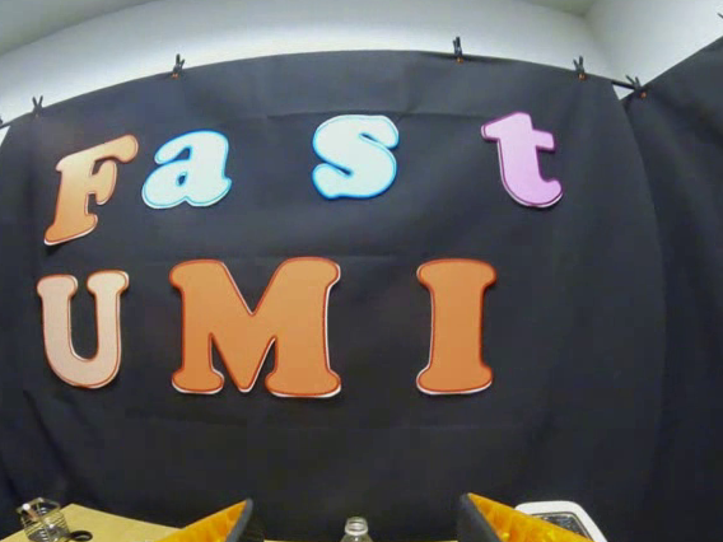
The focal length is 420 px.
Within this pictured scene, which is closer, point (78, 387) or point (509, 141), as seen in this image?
point (78, 387)

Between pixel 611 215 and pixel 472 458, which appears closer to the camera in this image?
pixel 472 458

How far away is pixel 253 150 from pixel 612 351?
3.126 ft

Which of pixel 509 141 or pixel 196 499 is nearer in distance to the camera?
pixel 196 499

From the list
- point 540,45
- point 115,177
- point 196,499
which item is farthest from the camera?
point 540,45

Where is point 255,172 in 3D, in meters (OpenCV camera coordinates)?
(-0.230, -0.251, 0.857)

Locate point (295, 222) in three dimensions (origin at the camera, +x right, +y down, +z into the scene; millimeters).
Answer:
(-133, -116, 829)

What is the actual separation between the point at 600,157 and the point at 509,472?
895mm

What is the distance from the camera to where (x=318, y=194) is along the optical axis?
2.769 ft

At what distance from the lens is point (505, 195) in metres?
0.868

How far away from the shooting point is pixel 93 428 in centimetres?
70.7

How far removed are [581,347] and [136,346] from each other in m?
0.955

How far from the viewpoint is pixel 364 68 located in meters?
0.942

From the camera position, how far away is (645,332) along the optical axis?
77.7 cm

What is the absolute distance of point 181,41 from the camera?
3.701ft

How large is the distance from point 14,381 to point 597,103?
1.760 metres

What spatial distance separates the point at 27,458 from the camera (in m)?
0.655

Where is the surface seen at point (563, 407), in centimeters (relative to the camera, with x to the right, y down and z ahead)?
(43.8, 31.7, 75.2)

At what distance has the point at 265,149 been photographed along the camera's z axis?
87.1 cm

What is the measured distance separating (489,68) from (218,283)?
943mm

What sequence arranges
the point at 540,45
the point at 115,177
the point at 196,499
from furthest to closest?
1. the point at 540,45
2. the point at 115,177
3. the point at 196,499

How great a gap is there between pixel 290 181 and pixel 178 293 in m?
0.356

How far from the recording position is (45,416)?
27.77 inches
